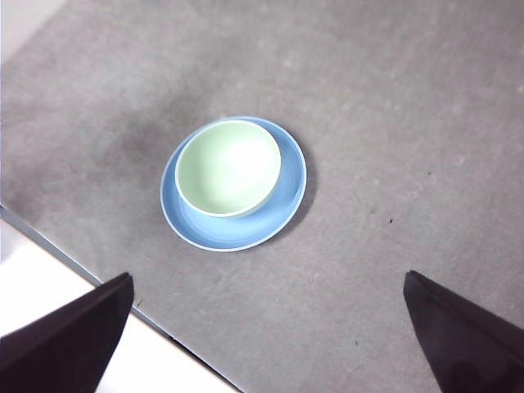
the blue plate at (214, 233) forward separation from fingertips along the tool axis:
32.6 cm
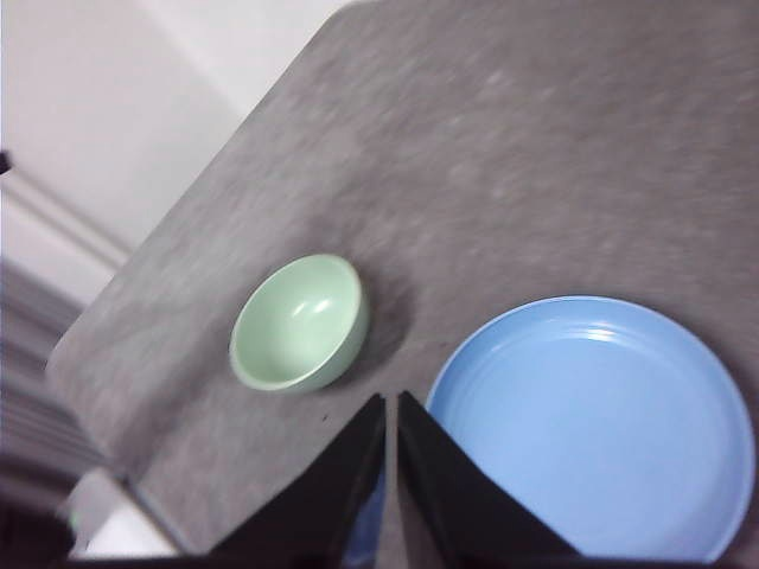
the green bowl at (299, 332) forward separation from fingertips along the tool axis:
37.2 cm
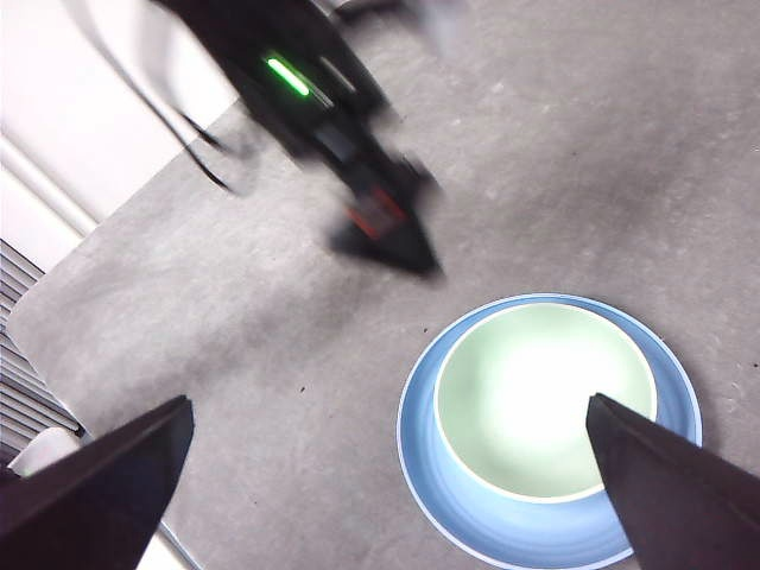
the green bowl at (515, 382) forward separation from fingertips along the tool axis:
24.8 cm
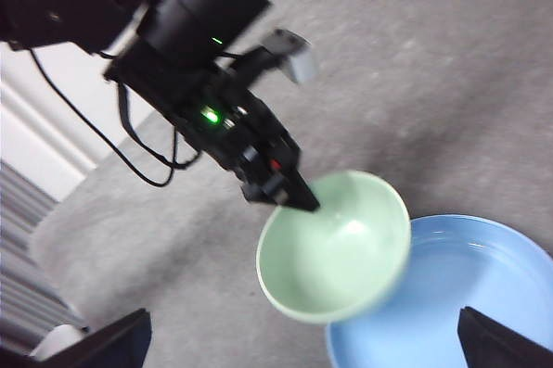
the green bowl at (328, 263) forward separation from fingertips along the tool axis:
25.7 cm
